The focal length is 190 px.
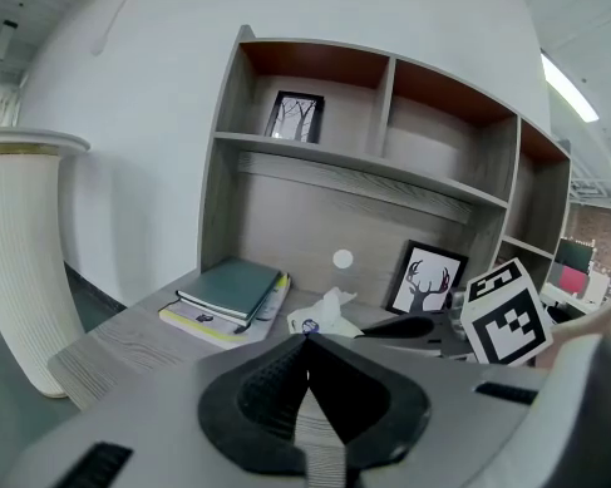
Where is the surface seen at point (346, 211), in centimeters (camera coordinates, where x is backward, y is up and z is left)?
(-44.2, 7.8, -9.9)

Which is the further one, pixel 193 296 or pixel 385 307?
pixel 385 307

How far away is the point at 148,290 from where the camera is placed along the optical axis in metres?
0.609

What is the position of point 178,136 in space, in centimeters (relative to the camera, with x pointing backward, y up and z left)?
(-44.6, 31.7, 37.4)

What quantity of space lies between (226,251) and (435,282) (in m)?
0.543

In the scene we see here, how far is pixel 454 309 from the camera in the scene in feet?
0.535

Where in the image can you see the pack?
(323, 314)

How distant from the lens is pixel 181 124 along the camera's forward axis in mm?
436

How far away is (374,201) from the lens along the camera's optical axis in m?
0.429

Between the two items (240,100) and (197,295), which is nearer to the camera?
(197,295)

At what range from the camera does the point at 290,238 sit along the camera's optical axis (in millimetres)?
475

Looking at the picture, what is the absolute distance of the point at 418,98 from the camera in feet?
1.116

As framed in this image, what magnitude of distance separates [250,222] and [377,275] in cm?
35.6

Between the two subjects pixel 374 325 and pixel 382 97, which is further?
pixel 382 97

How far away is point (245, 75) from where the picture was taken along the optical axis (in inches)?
12.84

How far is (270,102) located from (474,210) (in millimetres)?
573

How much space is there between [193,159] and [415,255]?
64.8cm

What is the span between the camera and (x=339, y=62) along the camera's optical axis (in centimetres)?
28.9
